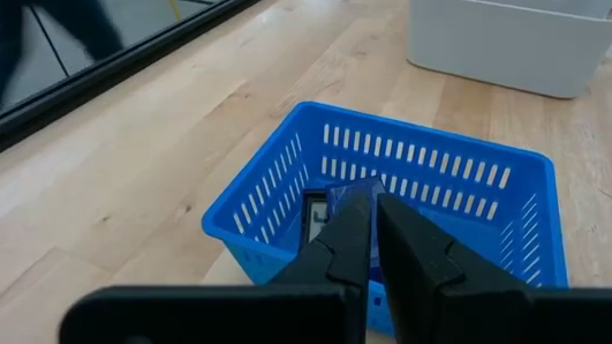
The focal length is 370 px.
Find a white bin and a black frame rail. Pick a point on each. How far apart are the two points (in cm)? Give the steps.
White bin: at (512, 39), depth ≈ 34.8 cm
Black frame rail: at (2, 129), depth ≈ 29.8 cm
Offset across the image ≈ 44.3 cm
Depth offset = 34.8 - 29.8 = 5.0 cm
Distance = sqrt(offset across the image^2 + depth offset^2) = sqrt(44.3^2 + 5.0^2) = 44.6 cm
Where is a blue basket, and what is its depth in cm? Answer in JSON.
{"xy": [476, 184], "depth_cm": 23.4}
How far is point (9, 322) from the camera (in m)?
0.195
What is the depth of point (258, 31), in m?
0.491
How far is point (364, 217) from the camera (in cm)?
8.7
